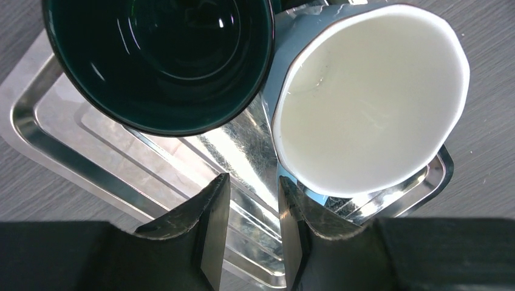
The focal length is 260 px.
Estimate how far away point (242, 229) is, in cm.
28.2
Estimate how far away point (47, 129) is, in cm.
20.0
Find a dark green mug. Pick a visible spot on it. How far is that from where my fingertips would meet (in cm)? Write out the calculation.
Where the fingertips would meet: at (252, 178), depth ≈ 14.9 cm
Dark green mug: at (158, 60), depth ≈ 17.7 cm
Ahead = object depth − fingertip depth = 17.7 − 14.9 = 2.8 cm
Right of the fingertips ≈ -6.5 cm
Down from the fingertips ≈ -7.6 cm
Total distance = √(ahead² + right² + down²) = √(2.8² + (-6.5)² + (-7.6)²) = 10.4 cm
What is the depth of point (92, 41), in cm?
11.5
